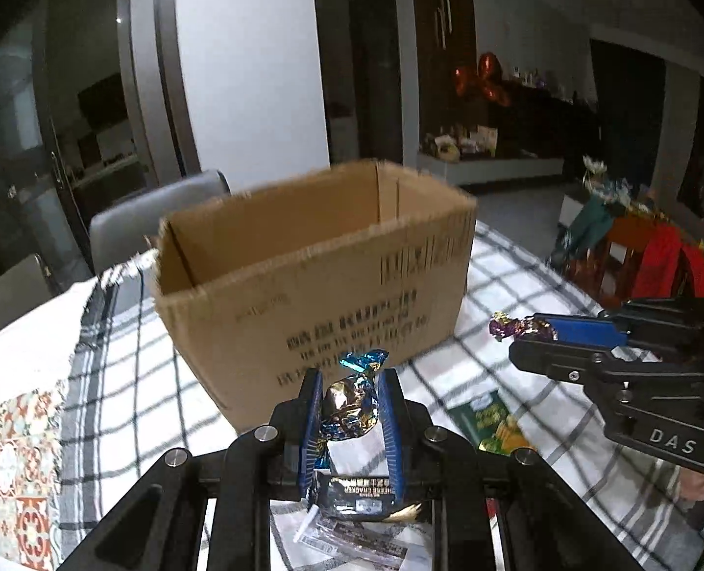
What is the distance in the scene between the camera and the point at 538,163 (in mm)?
2484

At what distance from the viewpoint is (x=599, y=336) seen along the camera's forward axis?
0.376 ft

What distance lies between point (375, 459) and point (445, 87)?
8.865 ft

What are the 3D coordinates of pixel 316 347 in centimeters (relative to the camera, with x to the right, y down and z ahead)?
(-2.5, 4.3, 20.5)

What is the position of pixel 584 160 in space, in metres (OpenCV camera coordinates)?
(1.535, -0.859, 1.429)

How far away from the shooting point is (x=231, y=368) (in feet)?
0.585

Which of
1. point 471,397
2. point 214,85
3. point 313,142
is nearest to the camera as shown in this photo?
point 471,397

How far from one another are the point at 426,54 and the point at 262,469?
2702 millimetres

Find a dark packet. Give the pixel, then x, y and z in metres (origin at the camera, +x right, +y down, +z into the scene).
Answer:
(359, 492), at (0.005, 0.143, 0.173)

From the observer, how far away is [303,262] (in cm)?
16.2

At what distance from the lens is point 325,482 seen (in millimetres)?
183

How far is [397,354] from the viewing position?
0.264 m

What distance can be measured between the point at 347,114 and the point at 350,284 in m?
3.587

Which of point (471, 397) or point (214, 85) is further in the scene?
point (214, 85)

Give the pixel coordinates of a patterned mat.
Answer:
[6, 448]

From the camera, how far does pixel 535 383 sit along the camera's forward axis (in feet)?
0.799

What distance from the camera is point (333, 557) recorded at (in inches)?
5.67

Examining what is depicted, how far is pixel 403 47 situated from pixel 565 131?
86.08 inches

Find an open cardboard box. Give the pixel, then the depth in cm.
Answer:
(315, 282), 17.4 cm

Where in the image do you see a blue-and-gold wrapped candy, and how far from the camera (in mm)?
(349,399), 113 mm

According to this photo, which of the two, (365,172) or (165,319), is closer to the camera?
(165,319)
